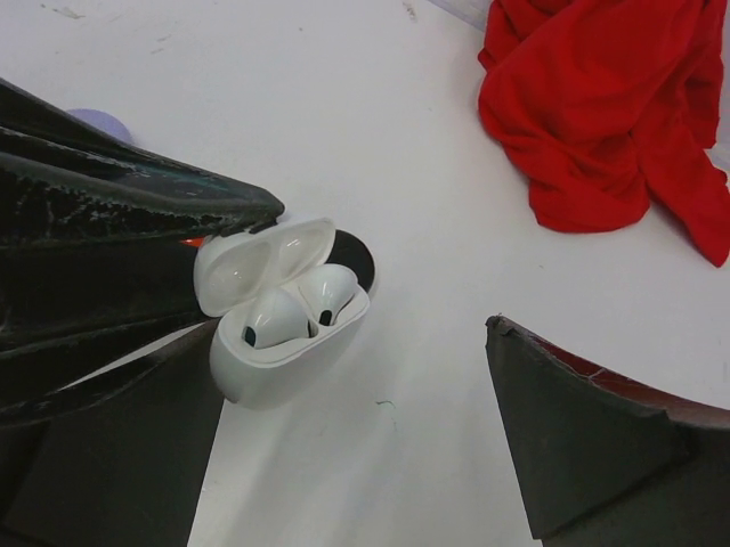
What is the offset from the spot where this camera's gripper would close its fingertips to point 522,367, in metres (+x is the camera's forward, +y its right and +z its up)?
(-0.032, 0.044, -0.008)

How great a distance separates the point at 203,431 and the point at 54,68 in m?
0.29

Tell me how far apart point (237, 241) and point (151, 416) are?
4.2 centimetres

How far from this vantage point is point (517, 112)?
34.2cm

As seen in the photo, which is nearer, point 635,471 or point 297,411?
point 635,471

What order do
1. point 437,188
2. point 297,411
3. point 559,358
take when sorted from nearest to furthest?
point 559,358 < point 297,411 < point 437,188

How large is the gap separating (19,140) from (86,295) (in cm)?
3.3

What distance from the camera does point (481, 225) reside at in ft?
1.05

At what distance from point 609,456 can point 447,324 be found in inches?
7.72

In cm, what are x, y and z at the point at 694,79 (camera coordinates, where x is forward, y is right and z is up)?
(37.9, 28.3, 16.8)

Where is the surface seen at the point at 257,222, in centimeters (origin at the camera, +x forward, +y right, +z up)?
(10.8, -2.6, 1.3)

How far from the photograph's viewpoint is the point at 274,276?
0.12 m

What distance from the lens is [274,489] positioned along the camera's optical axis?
0.21 meters

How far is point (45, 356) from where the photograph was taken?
9.1cm

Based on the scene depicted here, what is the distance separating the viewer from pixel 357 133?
0.33m

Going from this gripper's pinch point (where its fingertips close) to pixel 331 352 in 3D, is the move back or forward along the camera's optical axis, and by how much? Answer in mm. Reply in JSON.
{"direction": "back", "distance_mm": 25}

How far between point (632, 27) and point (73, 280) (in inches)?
13.72

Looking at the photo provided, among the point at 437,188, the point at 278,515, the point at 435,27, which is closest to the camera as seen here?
the point at 278,515

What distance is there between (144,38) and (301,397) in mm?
288

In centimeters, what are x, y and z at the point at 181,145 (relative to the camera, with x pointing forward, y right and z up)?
(28.7, -11.9, 8.4)

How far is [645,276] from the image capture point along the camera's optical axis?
0.34m

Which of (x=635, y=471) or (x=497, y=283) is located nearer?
(x=635, y=471)

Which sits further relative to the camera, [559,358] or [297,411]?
[297,411]

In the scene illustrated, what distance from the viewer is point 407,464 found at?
0.23 m

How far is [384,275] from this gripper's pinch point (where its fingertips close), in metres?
0.13

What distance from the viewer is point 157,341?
0.12 metres

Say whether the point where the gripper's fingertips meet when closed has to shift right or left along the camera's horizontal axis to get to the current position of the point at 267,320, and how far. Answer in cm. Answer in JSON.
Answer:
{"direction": "left", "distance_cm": 2.1}
